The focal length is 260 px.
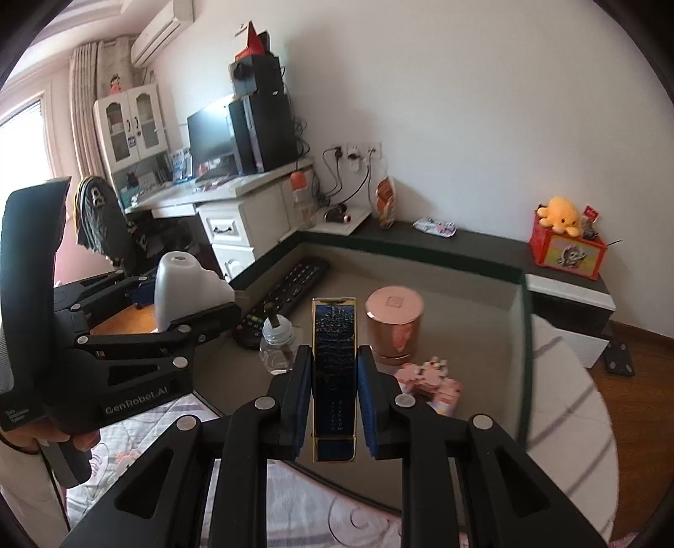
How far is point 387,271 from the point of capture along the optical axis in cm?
29.8

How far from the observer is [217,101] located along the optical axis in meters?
1.088

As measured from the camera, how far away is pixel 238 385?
0.709 feet

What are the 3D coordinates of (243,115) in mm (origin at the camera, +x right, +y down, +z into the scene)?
(-374, -737, 879)

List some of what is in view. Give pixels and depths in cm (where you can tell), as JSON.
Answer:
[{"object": "glass bottle", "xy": [278, 348]}, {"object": "blue box", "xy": [334, 371], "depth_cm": 10.2}]

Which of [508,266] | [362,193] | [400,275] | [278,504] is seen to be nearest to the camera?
[278,504]

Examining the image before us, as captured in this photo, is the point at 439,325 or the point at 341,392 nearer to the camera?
the point at 341,392

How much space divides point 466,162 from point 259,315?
1066mm

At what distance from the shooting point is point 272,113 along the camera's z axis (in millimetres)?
953

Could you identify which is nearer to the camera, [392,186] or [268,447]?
[268,447]

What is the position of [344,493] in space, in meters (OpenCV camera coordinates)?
(0.006, 0.100, 0.099)

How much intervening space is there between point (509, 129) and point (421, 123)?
38.6 cm

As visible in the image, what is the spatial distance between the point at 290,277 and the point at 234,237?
2.697ft

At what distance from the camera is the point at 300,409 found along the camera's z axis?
7.4cm

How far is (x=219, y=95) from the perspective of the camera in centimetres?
121.7

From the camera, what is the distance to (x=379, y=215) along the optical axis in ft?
3.795

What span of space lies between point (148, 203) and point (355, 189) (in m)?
1.294

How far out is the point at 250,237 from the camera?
1001 mm
